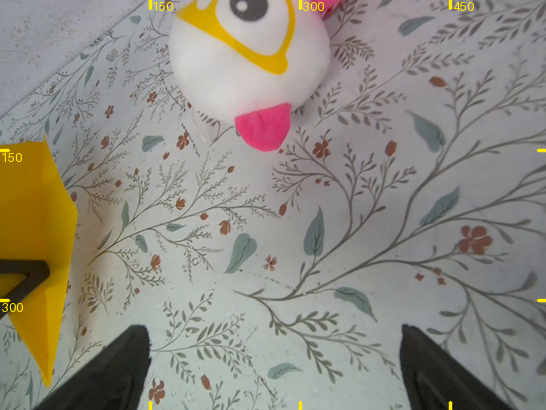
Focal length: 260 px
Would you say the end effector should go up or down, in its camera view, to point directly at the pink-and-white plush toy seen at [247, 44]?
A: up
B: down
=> A
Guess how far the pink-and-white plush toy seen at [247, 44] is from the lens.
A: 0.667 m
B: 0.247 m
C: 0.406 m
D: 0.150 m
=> D
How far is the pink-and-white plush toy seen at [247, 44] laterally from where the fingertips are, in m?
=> 0.014 m to the left
